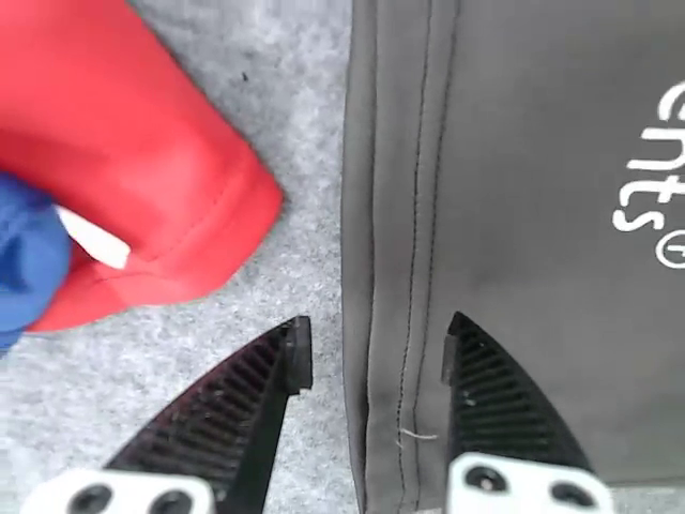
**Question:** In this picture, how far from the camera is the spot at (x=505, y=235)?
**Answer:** It's about 5.2 inches away.

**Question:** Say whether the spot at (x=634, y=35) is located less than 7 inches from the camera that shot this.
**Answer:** Yes.

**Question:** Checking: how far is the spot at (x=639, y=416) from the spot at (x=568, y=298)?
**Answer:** They're about 2.1 inches apart.

